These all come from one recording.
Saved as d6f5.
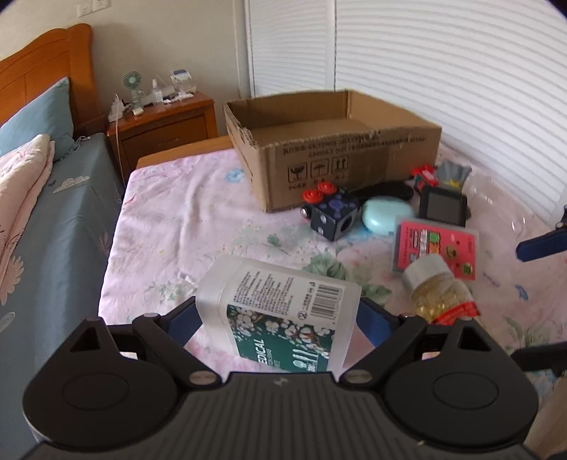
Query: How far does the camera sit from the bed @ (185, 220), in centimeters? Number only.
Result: 28.1
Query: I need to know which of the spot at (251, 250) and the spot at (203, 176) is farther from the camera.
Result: spot at (203, 176)
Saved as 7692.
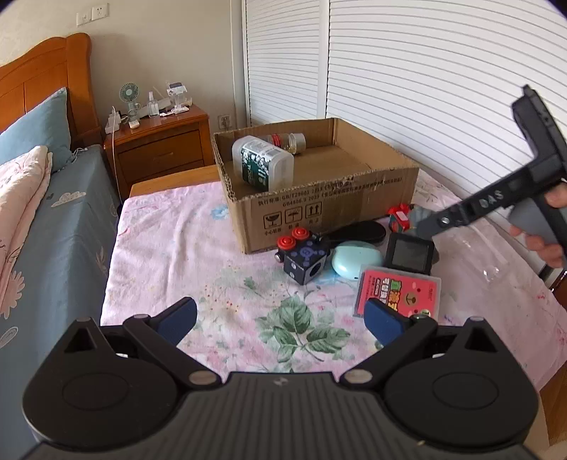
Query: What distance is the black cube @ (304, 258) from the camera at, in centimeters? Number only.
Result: 26.5
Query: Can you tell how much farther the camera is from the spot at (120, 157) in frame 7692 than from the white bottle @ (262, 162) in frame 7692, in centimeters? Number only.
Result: 60.6
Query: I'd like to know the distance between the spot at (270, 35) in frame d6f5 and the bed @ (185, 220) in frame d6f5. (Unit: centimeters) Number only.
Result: 119.6
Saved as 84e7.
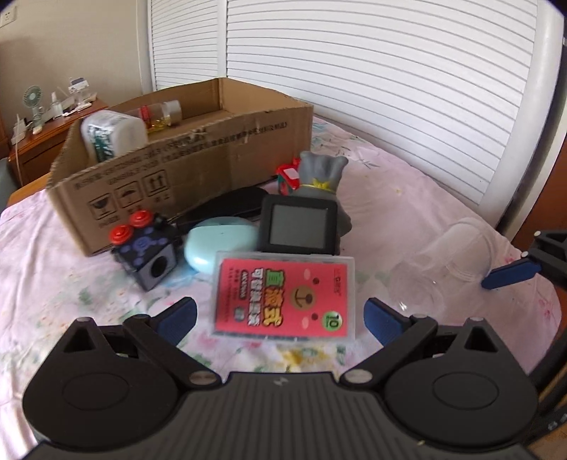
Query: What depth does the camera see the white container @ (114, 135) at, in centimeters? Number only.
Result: 20.3
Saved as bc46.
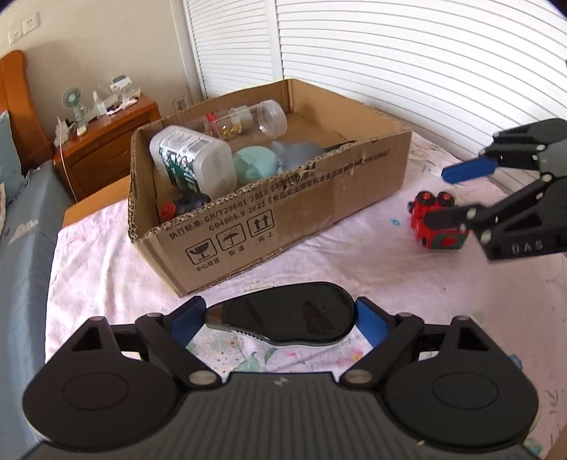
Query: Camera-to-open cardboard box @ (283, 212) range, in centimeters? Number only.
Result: 19.8
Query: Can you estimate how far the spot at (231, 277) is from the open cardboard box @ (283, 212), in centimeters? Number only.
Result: 7.1
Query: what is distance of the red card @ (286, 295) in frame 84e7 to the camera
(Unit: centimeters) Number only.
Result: 15.3
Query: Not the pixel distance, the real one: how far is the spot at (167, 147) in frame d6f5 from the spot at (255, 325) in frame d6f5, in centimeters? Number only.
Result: 111.6
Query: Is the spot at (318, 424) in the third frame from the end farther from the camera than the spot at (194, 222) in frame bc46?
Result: no
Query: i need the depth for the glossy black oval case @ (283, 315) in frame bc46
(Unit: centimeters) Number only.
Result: 13.4
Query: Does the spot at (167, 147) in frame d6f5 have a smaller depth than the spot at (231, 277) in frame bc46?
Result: no
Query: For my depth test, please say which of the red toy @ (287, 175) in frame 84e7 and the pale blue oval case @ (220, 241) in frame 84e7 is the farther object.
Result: red toy
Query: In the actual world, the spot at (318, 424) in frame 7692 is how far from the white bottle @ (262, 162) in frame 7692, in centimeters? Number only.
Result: 31.8
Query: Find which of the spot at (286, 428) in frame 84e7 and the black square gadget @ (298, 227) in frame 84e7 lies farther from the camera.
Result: black square gadget @ (298, 227) in frame 84e7
